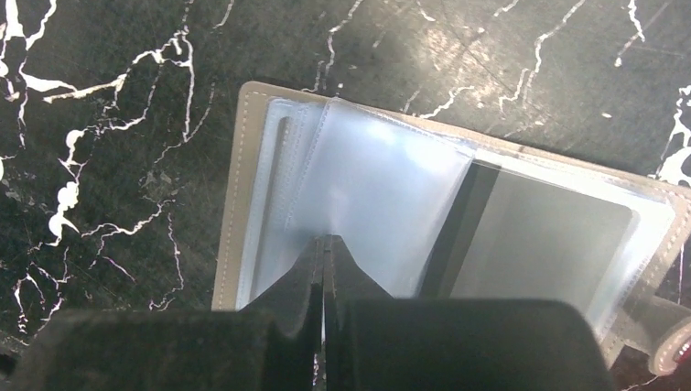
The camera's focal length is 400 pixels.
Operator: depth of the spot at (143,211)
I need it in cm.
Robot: 16.4 cm
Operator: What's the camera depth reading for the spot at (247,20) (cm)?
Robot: 13.7 cm
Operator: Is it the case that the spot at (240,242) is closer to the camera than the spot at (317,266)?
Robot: no
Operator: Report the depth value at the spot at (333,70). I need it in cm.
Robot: 14.2 cm
